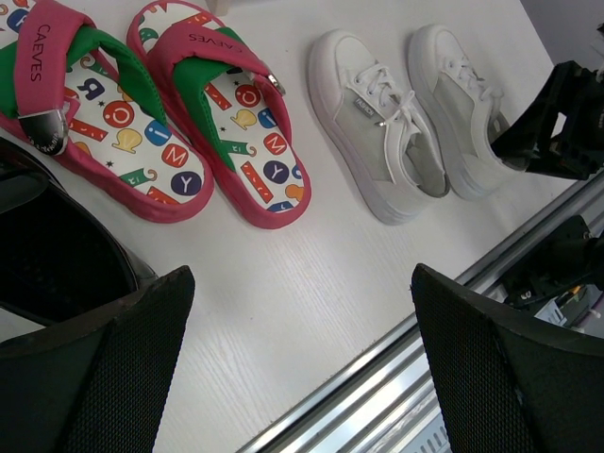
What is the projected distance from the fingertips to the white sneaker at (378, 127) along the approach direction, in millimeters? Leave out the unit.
254

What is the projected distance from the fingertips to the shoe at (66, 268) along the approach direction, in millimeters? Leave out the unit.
84

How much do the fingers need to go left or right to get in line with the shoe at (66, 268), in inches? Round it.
8 left

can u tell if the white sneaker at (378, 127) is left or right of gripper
right

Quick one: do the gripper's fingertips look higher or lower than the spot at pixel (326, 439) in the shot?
higher

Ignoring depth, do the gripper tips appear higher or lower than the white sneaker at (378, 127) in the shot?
lower

